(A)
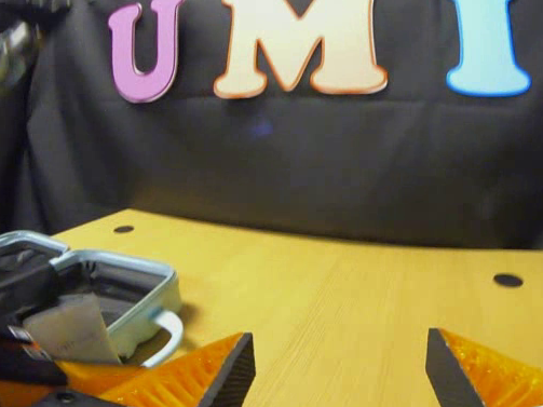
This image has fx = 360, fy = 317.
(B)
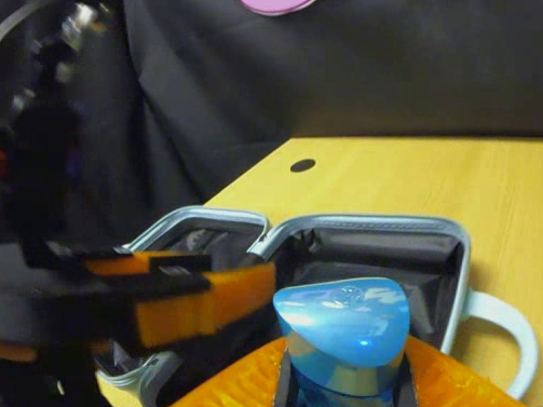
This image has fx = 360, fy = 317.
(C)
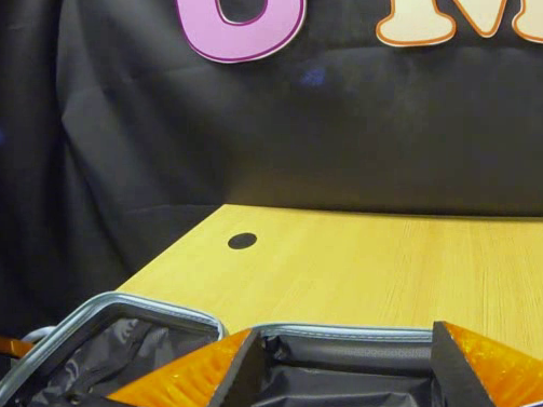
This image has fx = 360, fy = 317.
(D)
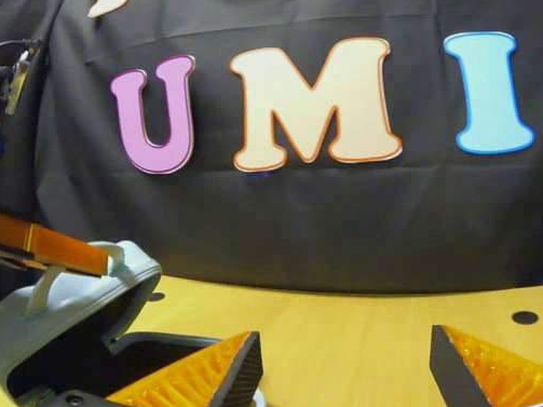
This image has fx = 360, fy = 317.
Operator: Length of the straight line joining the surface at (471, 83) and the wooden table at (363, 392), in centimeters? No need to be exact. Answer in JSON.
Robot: {"result_cm": 74}
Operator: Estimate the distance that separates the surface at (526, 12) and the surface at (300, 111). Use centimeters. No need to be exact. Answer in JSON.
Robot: {"result_cm": 65}
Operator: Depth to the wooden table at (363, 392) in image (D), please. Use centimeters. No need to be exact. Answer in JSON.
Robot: {"result_cm": 45}
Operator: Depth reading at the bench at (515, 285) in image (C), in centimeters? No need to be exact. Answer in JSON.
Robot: {"result_cm": 38}
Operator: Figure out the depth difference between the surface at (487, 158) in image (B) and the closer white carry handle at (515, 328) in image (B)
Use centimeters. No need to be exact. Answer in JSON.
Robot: {"result_cm": 29}
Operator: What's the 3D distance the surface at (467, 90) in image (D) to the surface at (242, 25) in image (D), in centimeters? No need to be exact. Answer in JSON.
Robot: {"result_cm": 58}
